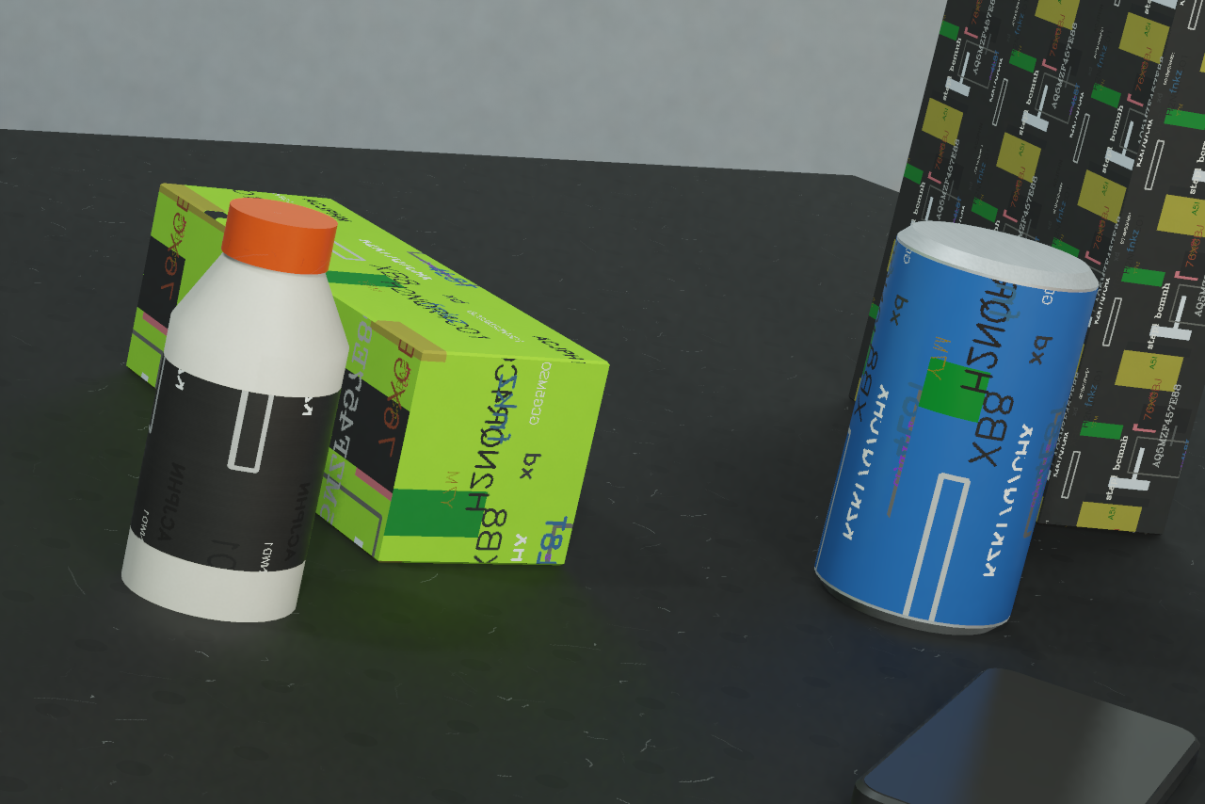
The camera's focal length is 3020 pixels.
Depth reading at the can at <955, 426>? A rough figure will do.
947mm.
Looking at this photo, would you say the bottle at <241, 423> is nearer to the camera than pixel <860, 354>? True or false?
True.
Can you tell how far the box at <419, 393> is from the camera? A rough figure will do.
899mm.
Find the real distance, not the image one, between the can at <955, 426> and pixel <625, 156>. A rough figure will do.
2999mm.
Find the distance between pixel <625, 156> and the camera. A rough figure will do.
3927mm.
